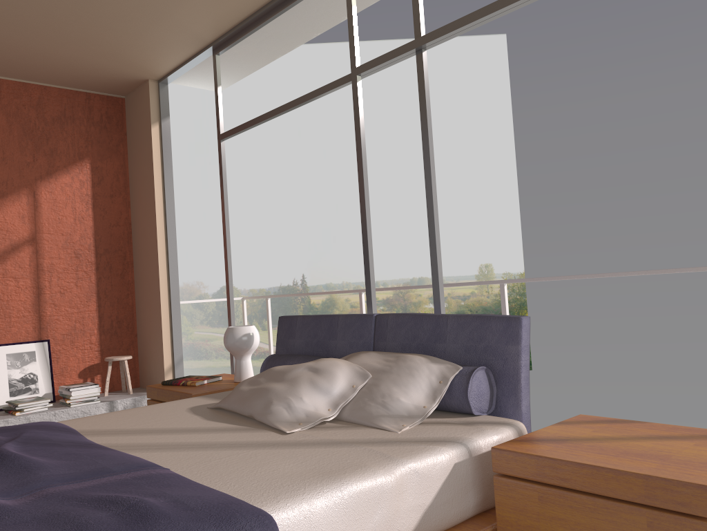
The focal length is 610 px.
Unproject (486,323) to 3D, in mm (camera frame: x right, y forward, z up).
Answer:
(548, 2524, -241)

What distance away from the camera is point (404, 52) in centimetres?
340

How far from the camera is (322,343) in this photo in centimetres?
330

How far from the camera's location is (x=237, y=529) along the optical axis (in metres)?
1.40

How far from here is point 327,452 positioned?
1.97m

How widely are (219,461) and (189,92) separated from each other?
2263 centimetres

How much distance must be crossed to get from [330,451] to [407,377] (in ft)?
1.81

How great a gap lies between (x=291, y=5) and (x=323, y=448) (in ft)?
10.8

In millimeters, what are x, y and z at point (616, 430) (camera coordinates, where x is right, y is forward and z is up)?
(867, 2022, -544)

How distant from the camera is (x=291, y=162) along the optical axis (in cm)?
2272

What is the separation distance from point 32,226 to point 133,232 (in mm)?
897

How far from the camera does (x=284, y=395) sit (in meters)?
2.49

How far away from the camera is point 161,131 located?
5.72 metres

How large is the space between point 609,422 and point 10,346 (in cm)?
496

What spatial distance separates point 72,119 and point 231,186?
1701 cm

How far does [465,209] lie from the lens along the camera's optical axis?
22.9 metres

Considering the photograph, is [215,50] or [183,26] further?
[215,50]

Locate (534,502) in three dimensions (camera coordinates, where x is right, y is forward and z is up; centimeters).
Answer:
(53, 181, -70)

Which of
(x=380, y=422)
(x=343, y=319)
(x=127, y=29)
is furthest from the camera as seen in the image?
(x=127, y=29)

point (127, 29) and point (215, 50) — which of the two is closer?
point (127, 29)

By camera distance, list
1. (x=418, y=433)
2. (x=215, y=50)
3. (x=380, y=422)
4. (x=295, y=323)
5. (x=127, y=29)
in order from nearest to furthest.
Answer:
(x=418, y=433), (x=380, y=422), (x=295, y=323), (x=127, y=29), (x=215, y=50)

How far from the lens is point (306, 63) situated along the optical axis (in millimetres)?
22903

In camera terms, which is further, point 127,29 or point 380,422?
point 127,29
